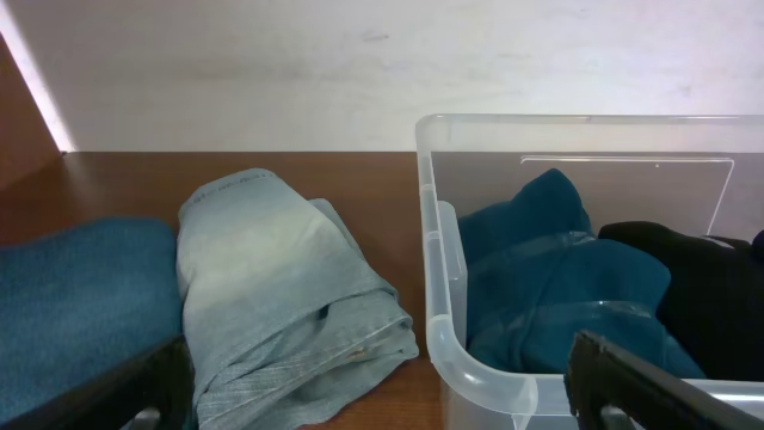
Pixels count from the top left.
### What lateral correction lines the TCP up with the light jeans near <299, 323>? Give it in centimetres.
6 centimetres left

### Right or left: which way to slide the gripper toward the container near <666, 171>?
right

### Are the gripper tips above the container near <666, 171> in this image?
no

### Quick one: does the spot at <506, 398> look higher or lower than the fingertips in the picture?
lower

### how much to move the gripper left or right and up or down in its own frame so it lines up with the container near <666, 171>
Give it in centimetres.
26 centimetres right; 5 centimetres down

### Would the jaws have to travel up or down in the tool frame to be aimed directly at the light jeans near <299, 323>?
down

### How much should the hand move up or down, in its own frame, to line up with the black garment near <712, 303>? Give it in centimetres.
8 centimetres down

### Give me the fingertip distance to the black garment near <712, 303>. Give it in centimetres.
about 26 centimetres

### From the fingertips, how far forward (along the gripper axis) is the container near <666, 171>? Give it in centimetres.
about 27 centimetres

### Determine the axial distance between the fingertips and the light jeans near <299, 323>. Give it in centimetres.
about 13 centimetres

